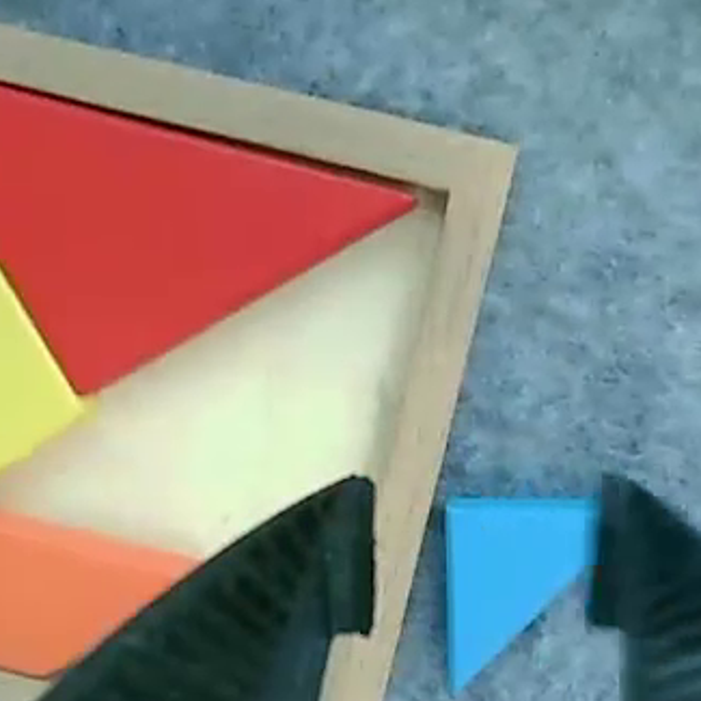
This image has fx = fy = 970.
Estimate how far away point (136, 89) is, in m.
0.167
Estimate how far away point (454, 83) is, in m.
0.172
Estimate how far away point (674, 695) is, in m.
0.089
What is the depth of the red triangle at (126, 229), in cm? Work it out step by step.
Real size ≈ 4.8 cm
Edge pixels: (85, 394), (154, 123)
Size in pixels = √((154 − 85)² + (394 − 123)²) = 280 px
Distance = focal length × real size ÷ size in pixels = 970 × 4.8 ÷ 280 = 16.6 cm
